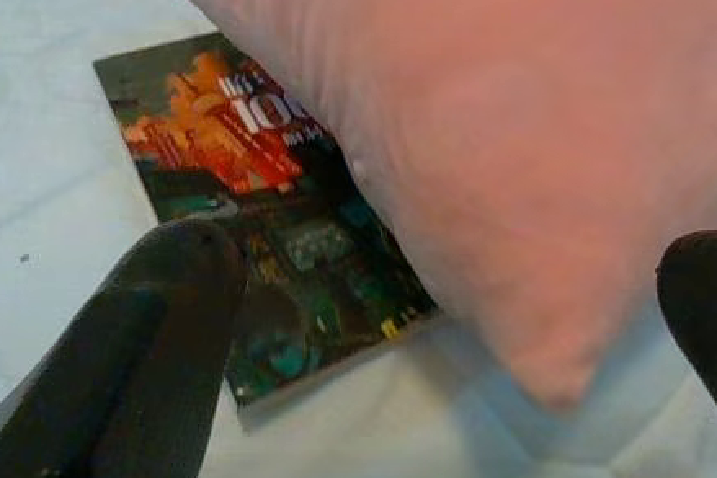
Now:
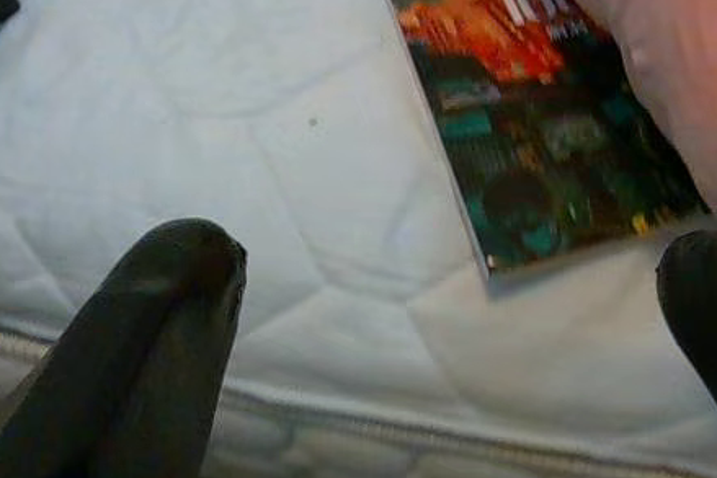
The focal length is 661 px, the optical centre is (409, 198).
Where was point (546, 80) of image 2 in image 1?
[285, 189]
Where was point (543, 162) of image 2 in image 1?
[287, 275]
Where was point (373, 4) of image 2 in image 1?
[94, 120]
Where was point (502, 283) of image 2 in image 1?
[255, 412]
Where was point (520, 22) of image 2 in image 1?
[255, 130]
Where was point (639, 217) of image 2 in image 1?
[387, 322]
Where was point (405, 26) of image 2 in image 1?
[131, 142]
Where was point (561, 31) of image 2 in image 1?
[297, 138]
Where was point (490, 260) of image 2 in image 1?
[239, 390]
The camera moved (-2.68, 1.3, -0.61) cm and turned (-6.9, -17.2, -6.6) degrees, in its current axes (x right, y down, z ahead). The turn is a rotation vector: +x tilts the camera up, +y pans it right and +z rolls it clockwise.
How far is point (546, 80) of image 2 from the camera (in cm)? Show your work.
In image 1: (285, 189)
Lens distortion: small
Without the rotation = (285, 189) rotated by (6.9, 17.2, 6.6) degrees = (491, 106)
Parallax in x = 491 − 546 = -55 px
Pixels from centre = 491 − 409 = 82 px
Depth = (focal length × move right − pixels from centre × move ahead) ÷ parallax = (661 × (-2.68) − 82 × (-0.61)) ÷ (-55) = (-1771.48 − (-50.02)) ÷ (-55) = -1721.46 ÷ (-55) = 31.3 cm
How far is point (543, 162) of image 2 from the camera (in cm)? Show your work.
In image 1: (287, 275)
Lens distortion: small
Without the rotation = (287, 275) rotated by (6.9, 17.2, 6.6) degrees = (484, 191)
Parallax in x = 484 − 543 = -59 px
Pixels from centre = 484 − 409 = 75 px
Depth = (focal length × move right − pixels from centre × move ahead) ÷ parallax = (661 × (-2.68) − 75 × (-0.61)) ÷ (-59) = (-1771.48 − (-45.75)) ÷ (-59) = -1725.73 ÷ (-59) = 29.2 cm
